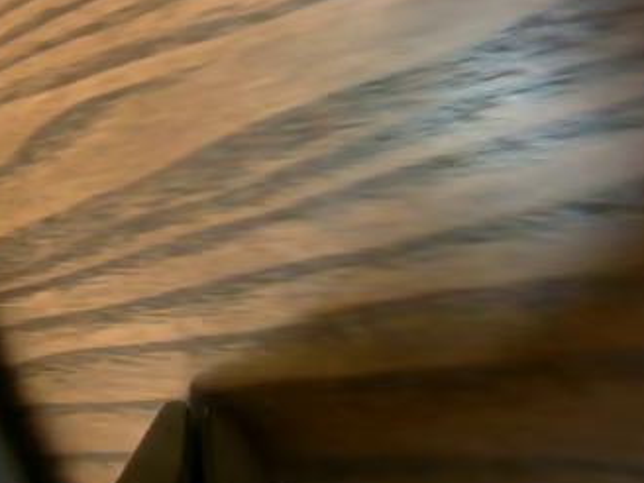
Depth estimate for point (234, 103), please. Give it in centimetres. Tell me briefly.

Seen from the camera, point (234, 103) lies at a depth of 7.8 cm.

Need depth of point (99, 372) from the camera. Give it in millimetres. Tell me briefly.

In this image, the depth of point (99, 372) is roughly 104 mm.

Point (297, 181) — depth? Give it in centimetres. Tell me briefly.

Point (297, 181) is at a depth of 7.9 cm.

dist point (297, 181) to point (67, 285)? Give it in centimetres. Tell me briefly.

The distance of point (297, 181) from point (67, 285) is about 4.7 cm.

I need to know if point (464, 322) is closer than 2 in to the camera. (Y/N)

N

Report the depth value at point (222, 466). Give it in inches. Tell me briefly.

Measured from the camera, point (222, 466) is 2.8 in away.

